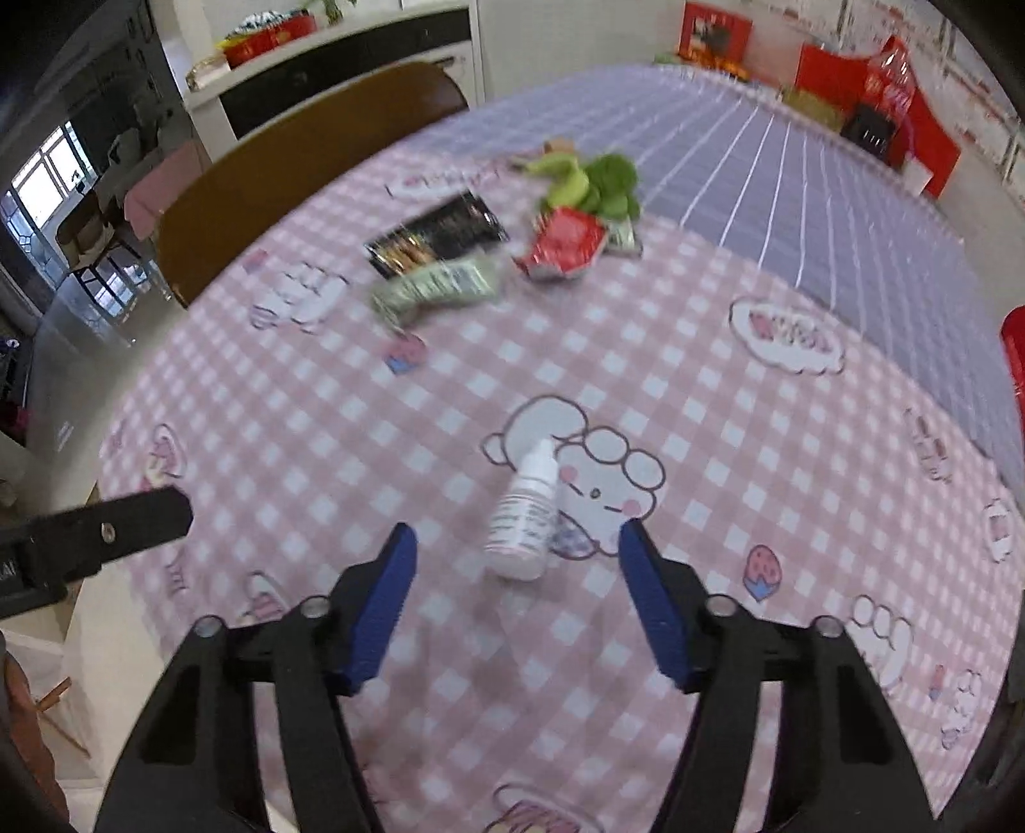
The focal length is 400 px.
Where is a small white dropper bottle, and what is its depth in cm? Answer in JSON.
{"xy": [526, 513], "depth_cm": 14.3}
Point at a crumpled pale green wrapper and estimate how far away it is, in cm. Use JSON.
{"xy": [436, 289], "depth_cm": 20.6}
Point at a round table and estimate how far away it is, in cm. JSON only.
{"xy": [737, 398], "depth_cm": 17.6}
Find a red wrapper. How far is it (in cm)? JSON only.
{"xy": [564, 247], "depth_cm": 21.0}
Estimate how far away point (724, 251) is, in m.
0.224
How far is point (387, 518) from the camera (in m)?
0.159
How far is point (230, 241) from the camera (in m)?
0.269
